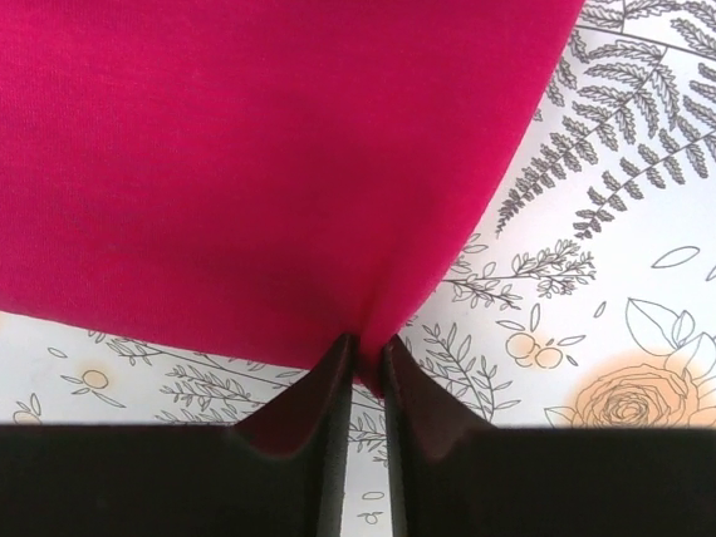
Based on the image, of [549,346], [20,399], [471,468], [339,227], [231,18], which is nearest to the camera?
[471,468]

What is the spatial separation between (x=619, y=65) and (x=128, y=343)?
6.26 inches

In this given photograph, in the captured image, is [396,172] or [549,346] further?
[549,346]

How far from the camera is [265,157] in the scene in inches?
4.71

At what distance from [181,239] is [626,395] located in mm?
145

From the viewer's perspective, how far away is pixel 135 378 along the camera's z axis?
166 mm

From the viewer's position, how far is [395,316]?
139mm

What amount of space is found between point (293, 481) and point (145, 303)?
0.11 m

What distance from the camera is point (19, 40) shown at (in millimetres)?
110

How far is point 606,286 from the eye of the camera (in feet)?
0.46

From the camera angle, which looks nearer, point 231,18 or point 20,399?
point 231,18

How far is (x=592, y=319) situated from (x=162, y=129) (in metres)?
0.13

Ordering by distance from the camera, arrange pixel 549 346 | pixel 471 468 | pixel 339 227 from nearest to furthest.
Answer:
pixel 471 468 → pixel 339 227 → pixel 549 346

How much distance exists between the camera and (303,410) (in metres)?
0.09

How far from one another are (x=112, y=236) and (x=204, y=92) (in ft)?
0.15

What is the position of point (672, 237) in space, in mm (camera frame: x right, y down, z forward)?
(86, -8, 132)

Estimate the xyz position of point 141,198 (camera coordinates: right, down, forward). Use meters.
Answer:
(-0.054, -0.017, 0.125)

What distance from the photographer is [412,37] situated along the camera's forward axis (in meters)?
0.11

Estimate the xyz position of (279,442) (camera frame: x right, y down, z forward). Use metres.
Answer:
(-0.011, 0.025, 0.069)

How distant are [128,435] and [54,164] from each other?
0.11 metres

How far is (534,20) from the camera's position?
10.4 cm

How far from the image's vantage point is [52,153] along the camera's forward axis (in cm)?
12.1
